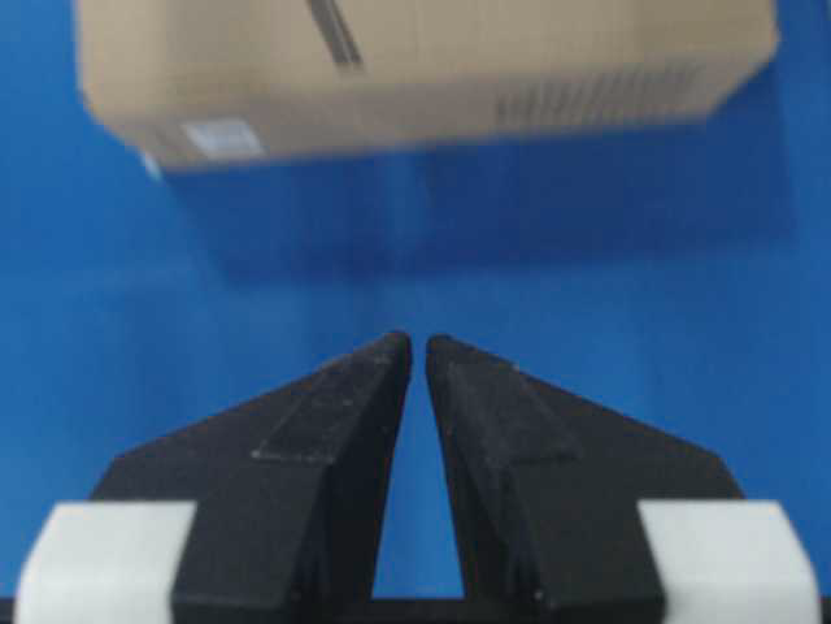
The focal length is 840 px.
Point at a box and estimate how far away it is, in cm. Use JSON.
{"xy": [416, 72], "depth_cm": 24.9}
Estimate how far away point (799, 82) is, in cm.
30.6
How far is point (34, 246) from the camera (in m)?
0.311
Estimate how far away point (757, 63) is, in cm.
25.9
